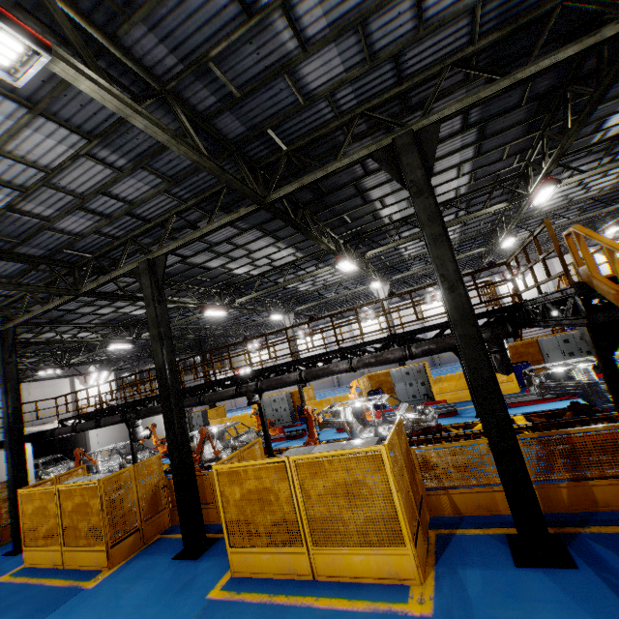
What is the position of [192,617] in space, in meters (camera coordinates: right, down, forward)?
(-2.13, 5.64, 5.67)

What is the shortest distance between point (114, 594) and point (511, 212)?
1976cm

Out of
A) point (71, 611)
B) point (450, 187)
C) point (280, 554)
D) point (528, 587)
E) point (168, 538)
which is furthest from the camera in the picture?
point (450, 187)

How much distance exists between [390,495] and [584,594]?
8.98 ft

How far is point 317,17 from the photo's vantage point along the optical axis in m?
4.91

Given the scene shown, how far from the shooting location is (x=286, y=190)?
7.52m

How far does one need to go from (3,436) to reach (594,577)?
2316cm

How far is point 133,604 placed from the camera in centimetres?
647

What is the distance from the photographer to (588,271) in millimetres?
5414

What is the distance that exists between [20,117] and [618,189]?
2494 cm

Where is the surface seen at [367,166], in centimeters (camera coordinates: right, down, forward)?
(173, -429, 930)

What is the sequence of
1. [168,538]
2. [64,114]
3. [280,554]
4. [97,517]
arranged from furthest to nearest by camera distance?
1. [168,538]
2. [97,517]
3. [280,554]
4. [64,114]

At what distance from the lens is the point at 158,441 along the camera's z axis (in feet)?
69.1

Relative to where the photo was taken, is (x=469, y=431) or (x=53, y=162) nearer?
(x=53, y=162)

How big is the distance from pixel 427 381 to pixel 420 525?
1333 centimetres

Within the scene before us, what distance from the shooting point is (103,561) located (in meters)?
8.21

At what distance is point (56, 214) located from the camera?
800 cm

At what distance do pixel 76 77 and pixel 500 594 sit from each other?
9.13m

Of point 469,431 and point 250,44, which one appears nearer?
point 250,44

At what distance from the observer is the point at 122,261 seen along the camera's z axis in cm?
985

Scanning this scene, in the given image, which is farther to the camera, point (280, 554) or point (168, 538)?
point (168, 538)

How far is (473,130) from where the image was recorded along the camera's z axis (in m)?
8.80

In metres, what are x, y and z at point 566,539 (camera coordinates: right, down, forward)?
(4.43, 3.96, 5.34)
